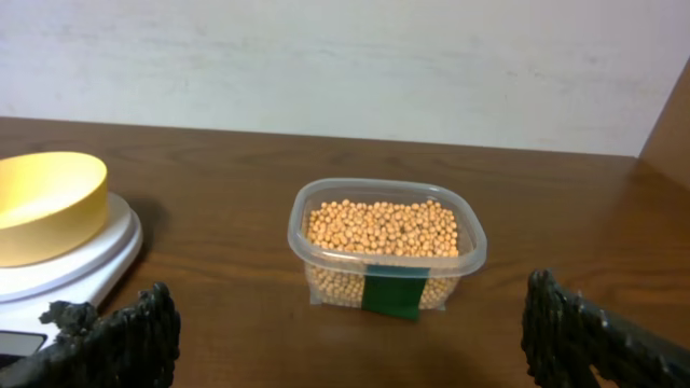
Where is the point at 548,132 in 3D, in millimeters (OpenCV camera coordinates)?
(364, -106, 612)

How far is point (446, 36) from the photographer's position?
53.5 centimetres

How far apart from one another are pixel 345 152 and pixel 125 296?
14.41 inches

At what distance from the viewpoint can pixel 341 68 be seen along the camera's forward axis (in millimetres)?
561

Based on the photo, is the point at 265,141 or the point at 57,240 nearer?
the point at 57,240

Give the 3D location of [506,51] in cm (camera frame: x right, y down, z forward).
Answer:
(25.8, -22.1, 54.5)

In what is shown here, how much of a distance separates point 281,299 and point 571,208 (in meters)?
0.393

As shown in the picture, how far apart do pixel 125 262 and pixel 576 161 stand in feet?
2.171

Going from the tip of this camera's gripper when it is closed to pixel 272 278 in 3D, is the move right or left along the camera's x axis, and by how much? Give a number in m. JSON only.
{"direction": "left", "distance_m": 0.064}

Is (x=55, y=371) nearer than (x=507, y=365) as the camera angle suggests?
Yes

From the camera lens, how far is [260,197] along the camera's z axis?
44.2cm

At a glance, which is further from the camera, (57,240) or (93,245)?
(93,245)

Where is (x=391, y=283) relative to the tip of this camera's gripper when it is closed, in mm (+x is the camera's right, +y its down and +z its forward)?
(39, 36, 175)

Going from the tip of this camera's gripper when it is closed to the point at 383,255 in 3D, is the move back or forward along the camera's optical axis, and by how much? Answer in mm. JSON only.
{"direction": "forward", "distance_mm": 163}

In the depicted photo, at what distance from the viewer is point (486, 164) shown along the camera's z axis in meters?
0.561

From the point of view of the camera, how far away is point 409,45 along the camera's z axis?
1.779 ft

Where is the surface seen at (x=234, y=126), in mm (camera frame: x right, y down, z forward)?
(-187, -114, 610)

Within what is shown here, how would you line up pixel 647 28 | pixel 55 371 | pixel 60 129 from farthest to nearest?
1. pixel 60 129
2. pixel 647 28
3. pixel 55 371

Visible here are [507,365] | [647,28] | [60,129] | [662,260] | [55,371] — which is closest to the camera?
[55,371]

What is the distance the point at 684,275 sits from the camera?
0.354 meters

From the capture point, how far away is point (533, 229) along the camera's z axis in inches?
16.34

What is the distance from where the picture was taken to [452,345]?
27.5cm

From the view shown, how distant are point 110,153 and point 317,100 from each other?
328 millimetres

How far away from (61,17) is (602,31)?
32.07 inches

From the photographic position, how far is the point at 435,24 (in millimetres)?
527

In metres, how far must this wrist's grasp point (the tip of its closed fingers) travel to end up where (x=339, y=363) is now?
0.186

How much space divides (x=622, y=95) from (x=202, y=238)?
0.686 metres
